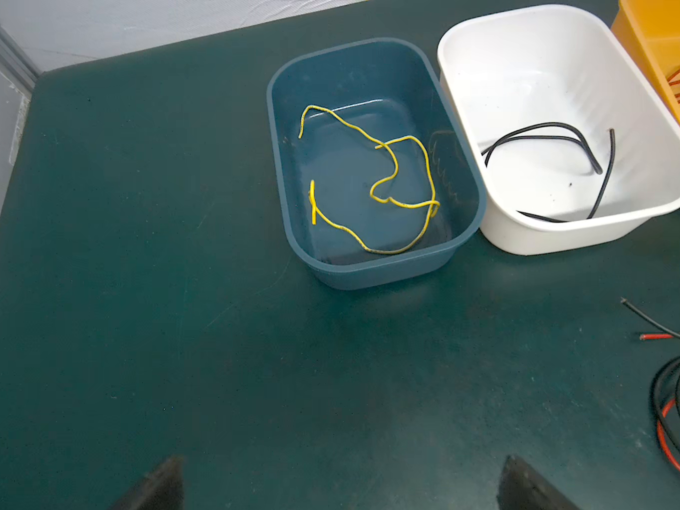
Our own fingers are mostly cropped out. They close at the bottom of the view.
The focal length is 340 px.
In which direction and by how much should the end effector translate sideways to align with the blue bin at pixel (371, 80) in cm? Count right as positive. 4
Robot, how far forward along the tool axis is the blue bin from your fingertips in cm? 38
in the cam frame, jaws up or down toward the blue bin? up
